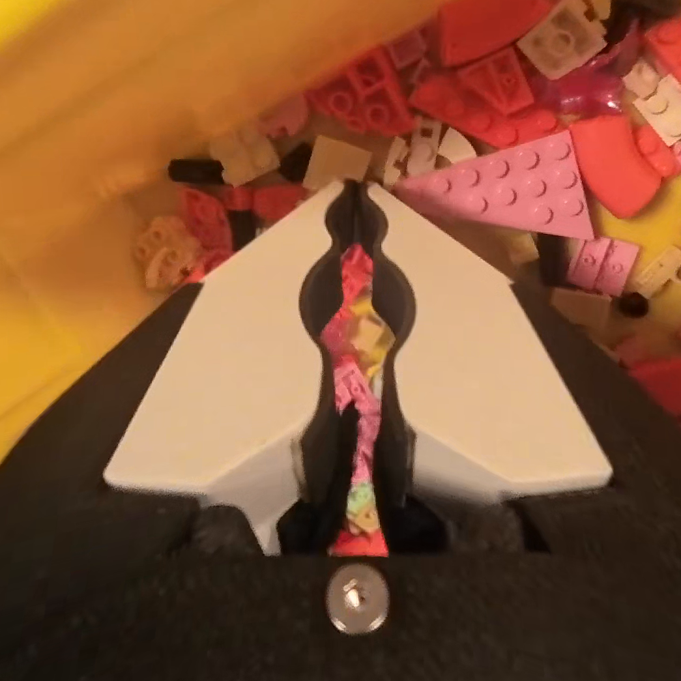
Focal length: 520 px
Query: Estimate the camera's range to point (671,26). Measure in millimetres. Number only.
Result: 113
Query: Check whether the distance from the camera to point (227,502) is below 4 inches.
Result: yes
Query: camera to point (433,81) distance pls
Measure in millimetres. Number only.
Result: 132
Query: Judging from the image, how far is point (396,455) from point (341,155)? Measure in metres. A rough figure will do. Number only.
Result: 0.10
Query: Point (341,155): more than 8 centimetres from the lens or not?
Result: yes
